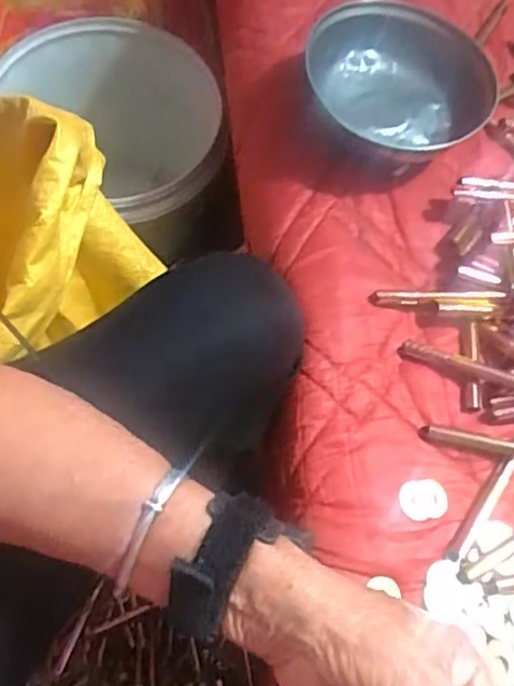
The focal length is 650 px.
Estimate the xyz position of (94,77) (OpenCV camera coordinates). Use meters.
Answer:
(-0.214, -0.349, 0.836)

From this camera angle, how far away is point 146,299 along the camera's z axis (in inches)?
15.42

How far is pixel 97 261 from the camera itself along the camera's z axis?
22.07 inches

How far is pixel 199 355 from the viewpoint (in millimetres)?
408

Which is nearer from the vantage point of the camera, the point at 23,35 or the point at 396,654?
the point at 396,654

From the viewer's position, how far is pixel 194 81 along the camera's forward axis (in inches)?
32.53

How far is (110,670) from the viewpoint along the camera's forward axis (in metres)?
0.682

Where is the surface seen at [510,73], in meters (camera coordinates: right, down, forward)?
(0.213, -0.227, 0.540)

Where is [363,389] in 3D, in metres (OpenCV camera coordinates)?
(0.069, 0.030, 0.420)

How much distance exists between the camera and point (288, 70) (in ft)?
1.689

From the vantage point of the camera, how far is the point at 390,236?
46.8 cm

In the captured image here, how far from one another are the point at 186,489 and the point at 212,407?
0.111 meters

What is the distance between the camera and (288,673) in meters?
0.293

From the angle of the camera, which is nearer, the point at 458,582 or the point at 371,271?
the point at 458,582

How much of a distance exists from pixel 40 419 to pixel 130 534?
2.80 inches

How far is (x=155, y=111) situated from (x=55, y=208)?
1.580 feet

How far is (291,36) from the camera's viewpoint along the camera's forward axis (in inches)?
20.98

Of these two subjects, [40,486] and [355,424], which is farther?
[355,424]

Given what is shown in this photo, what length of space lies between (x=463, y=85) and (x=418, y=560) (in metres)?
0.349

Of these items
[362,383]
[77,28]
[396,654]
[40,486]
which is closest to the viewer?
[396,654]

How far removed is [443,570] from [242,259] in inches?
8.57

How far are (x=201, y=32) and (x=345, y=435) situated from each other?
643mm

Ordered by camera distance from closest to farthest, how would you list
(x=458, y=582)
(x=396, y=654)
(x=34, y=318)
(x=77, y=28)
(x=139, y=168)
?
(x=396, y=654), (x=458, y=582), (x=34, y=318), (x=77, y=28), (x=139, y=168)
